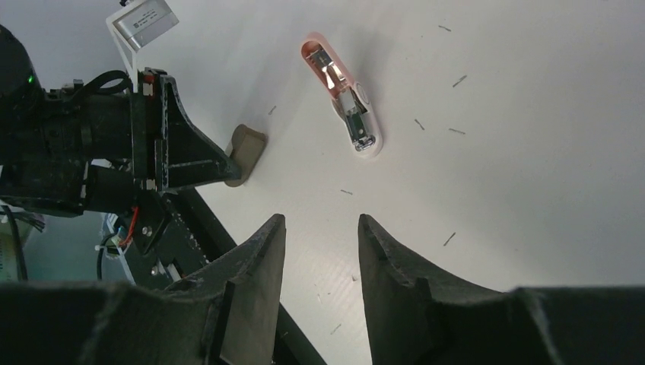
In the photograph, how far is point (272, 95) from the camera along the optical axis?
0.369 metres

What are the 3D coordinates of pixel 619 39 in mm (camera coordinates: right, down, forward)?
(184, -89, 203)

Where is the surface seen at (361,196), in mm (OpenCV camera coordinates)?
(31, 12, 280)

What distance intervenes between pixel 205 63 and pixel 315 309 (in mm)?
366

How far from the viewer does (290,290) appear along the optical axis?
300 millimetres

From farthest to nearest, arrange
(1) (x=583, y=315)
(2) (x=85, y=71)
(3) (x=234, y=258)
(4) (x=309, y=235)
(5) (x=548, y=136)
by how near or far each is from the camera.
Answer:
(2) (x=85, y=71) > (4) (x=309, y=235) > (5) (x=548, y=136) > (3) (x=234, y=258) > (1) (x=583, y=315)

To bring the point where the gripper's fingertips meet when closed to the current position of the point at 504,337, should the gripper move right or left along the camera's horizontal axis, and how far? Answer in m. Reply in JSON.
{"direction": "right", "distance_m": 0.022}

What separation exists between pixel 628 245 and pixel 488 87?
0.130 m

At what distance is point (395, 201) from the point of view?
0.263 m

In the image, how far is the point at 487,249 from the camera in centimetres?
21.9

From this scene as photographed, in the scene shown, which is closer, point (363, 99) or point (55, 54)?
point (363, 99)

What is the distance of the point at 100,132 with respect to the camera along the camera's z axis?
25.8 centimetres

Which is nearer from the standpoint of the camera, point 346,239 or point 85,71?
point 346,239

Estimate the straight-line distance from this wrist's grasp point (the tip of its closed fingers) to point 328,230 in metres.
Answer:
0.144

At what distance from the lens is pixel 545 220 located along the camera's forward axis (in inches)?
8.05

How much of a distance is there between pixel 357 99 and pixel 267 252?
0.688ft

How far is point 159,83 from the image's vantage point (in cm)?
26.8

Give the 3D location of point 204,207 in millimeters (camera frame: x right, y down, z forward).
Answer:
(-149, 30, 400)

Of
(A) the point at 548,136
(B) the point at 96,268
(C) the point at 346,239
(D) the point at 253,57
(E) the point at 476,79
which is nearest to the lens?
(A) the point at 548,136

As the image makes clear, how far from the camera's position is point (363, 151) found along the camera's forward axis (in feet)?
0.918

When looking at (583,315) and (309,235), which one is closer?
(583,315)

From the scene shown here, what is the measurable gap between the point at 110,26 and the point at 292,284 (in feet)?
0.835

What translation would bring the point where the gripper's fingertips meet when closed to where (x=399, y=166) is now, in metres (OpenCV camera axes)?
(0.062, -0.031, 0.117)

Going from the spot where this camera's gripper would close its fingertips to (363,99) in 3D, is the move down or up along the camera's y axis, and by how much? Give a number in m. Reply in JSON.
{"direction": "up", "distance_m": 0.089}

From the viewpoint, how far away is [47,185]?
353 mm

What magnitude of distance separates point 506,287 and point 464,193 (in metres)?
0.067

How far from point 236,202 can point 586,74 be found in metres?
0.324
